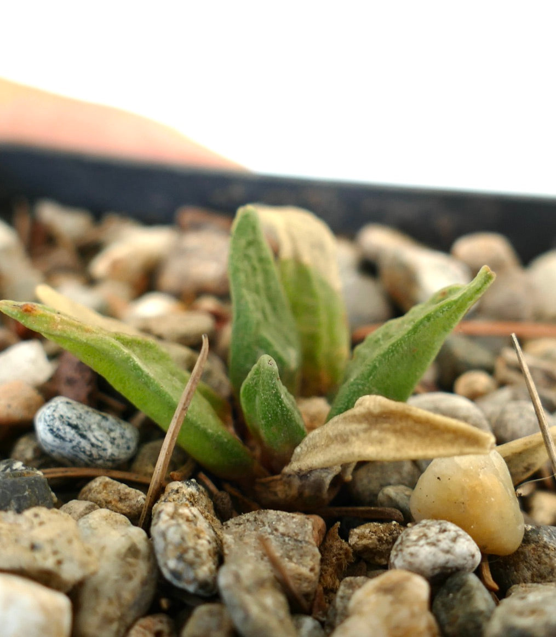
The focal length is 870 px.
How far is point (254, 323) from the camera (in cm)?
9.5
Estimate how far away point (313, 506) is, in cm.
8.7
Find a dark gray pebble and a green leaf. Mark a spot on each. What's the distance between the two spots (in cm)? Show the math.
Dark gray pebble: pixel (84, 434), depth ≈ 8.9 cm
Green leaf: pixel (121, 327), depth ≈ 9.7 cm
Difference across the image ≈ 1.1 cm
Depth difference = 9.7 - 8.9 = 0.8 cm
Straight-line distance = √(difference across the image² + depth difference²) = √(1.1² + 0.8²) = 1.4 cm
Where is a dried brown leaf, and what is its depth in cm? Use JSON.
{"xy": [386, 435], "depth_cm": 7.5}
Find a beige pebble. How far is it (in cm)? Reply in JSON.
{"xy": [473, 499], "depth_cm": 8.0}
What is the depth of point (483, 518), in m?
0.079
